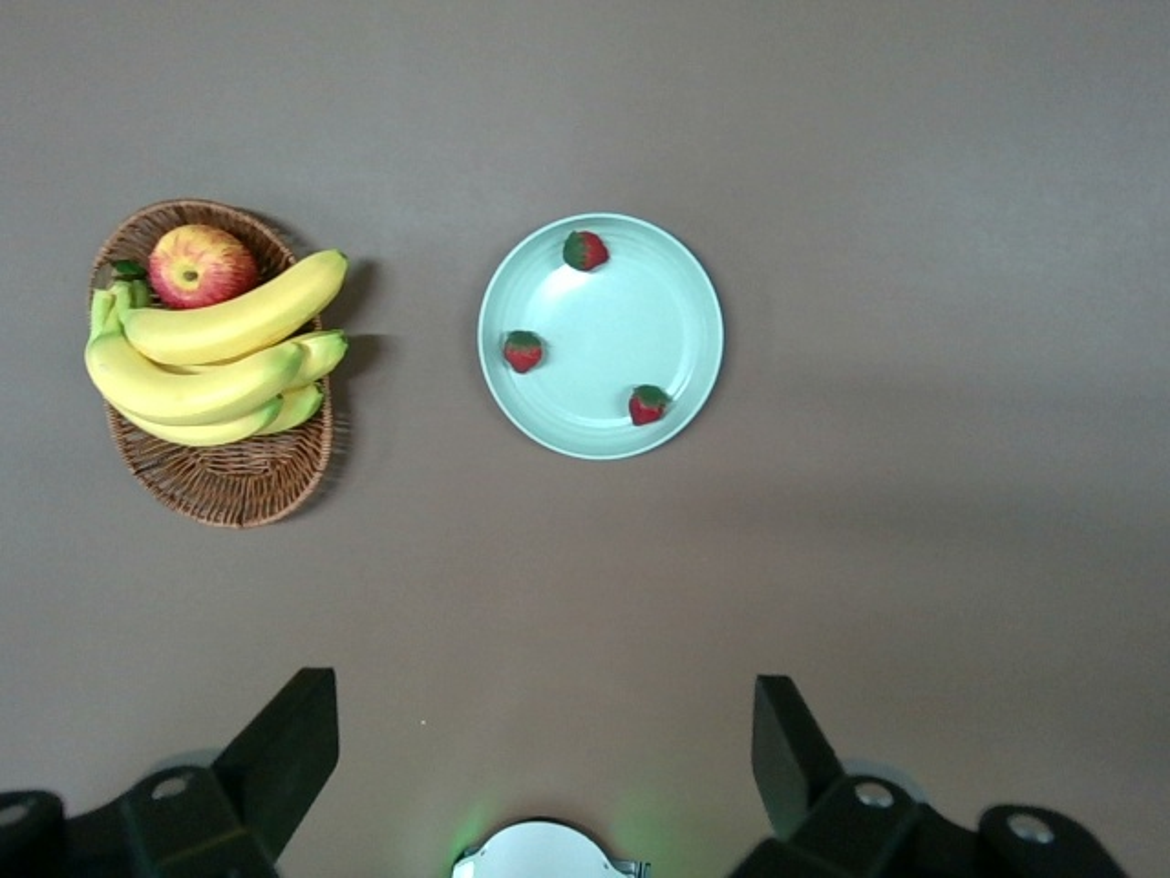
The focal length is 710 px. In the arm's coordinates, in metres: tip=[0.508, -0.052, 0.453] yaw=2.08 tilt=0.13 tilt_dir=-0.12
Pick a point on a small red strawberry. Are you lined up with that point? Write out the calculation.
Small red strawberry: pixel (648, 401)
Where the gripper would land: (619, 417)
Offset right in the image ~ 0.024 m
Offset up in the image ~ 0.016 m
Image right, in the arm's axes = (cos(yaw), sin(yaw)) = (cos(2.08), sin(2.08)) = (-0.487, 0.873)
Image up, in the arm's axes = (-sin(yaw), cos(yaw)) = (-0.873, -0.487)
Move = offset right * image right + offset up * image up = 0.024 * (-0.487, 0.873) + 0.016 * (-0.873, -0.487) = (-0.026, 0.013) m
New position = tip + move = (0.508, -0.052) + (-0.026, 0.013) = (0.482, -0.039) m
Distance to move = sqrt((-0.026)**2 + 0.013**2) = 0.029 m
Lined up (within 0.02 m)? 0.029 >= 0.02, so no
